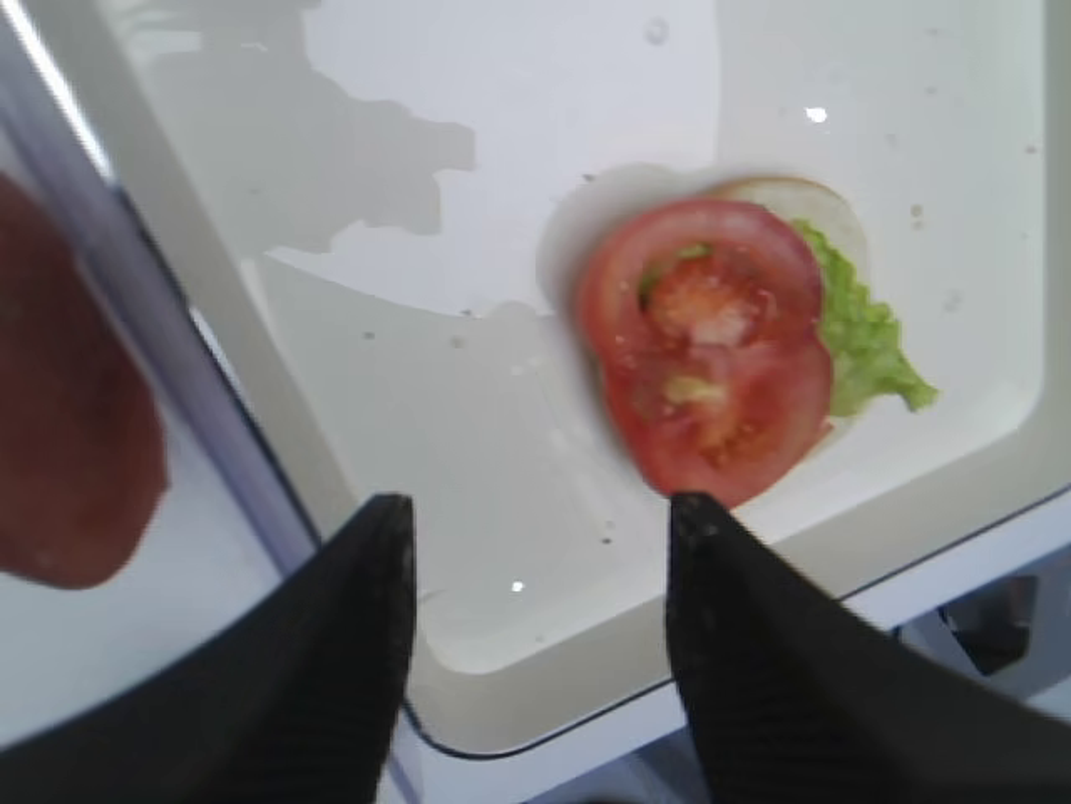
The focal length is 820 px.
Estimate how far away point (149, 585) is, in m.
0.224
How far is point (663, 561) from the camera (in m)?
0.274
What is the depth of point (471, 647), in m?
0.264
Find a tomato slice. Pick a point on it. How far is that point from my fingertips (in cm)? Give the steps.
Where the fingertips would meet: pixel (544, 552), depth ≈ 12.1 cm
Tomato slice: pixel (720, 419), depth ≈ 22.2 cm
Forward = object depth - fingertip depth = 22.2 - 12.1 = 10.1 cm
Right of the fingertips ≈ 4.9 cm
Down from the fingertips ≈ -1.3 cm
Straight-line distance = √(forward² + right² + down²) = √(10.1² + 4.9² + (-1.3)²) = 11.3 cm
